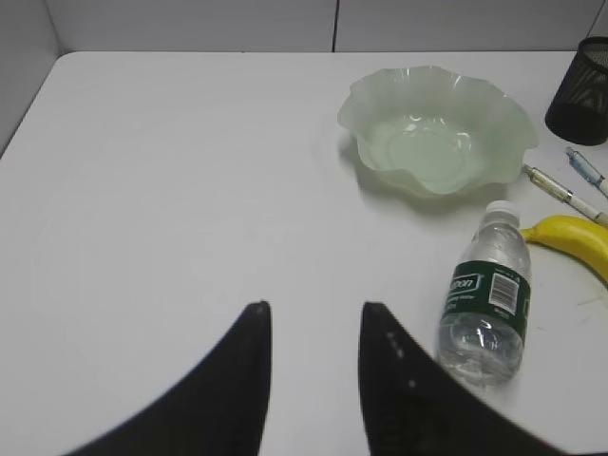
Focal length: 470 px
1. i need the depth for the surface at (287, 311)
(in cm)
39.7 cm
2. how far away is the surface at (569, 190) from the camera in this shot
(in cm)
50.7 cm
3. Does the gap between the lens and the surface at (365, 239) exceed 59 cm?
no
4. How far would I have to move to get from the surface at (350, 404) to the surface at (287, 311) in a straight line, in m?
0.091 m
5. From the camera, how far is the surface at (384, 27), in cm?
69.7 cm
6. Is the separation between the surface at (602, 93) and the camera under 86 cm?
yes
